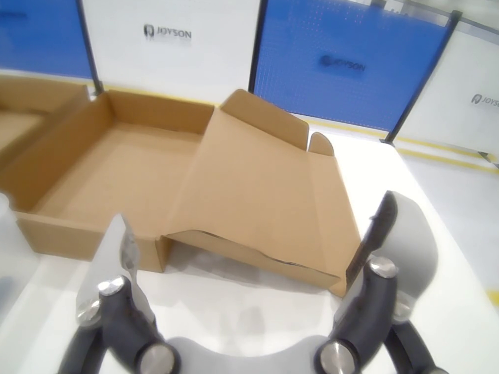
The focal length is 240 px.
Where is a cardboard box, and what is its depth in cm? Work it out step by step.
Pixel: (234, 181)
Edge pixels: (19, 156), (348, 200)
Span in the image = √((348 − 19)² + (200 − 156)²) = 332 px
Real span ≈ 49.3 cm
Depth = focal length × real span ÷ span in the image = 240 × 49.3 ÷ 332 = 35.6 cm
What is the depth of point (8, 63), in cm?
219.2
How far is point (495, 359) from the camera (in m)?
0.26
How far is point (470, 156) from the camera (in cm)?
269.5
